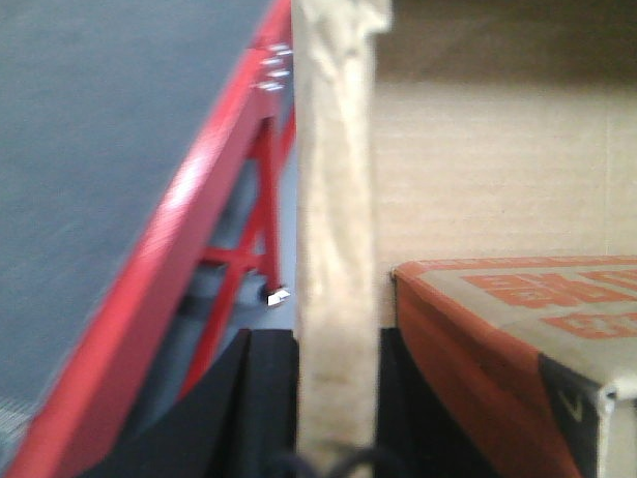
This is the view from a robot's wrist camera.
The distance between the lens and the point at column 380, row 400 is 8.5 centimetres.
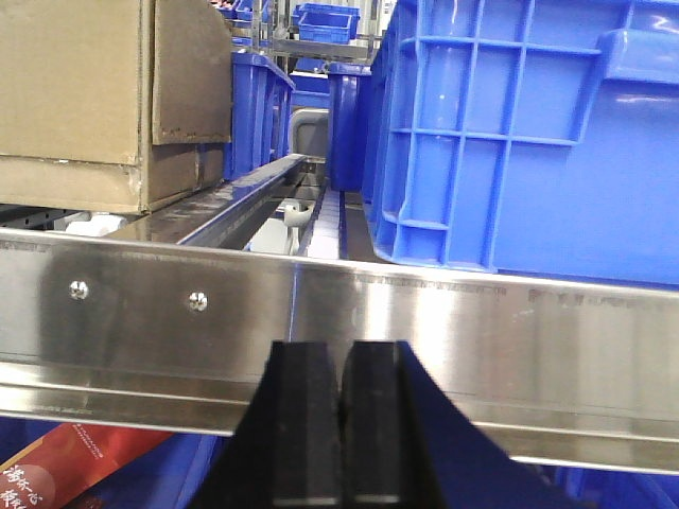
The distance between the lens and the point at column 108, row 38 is 36.6 centimetres.
